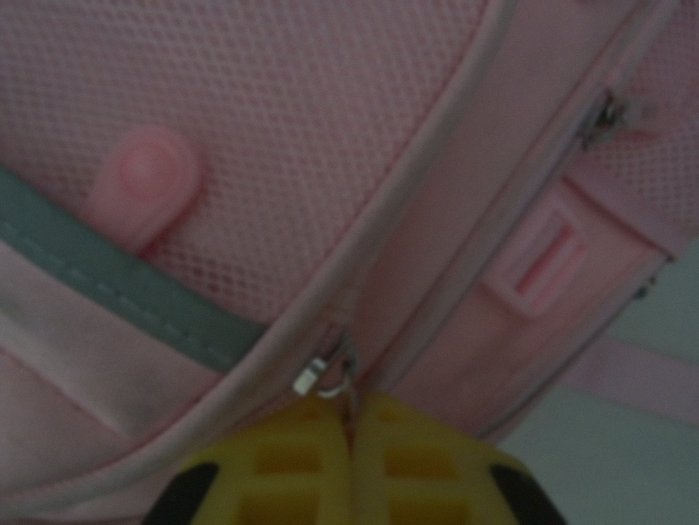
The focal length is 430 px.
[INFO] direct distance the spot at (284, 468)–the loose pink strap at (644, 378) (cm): 19
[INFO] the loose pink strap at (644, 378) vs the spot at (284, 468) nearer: spot at (284, 468)
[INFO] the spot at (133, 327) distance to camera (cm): 6
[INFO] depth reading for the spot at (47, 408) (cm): 7
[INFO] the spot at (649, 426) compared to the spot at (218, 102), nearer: spot at (218, 102)
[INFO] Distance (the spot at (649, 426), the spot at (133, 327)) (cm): 22
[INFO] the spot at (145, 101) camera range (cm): 6
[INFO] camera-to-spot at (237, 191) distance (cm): 7
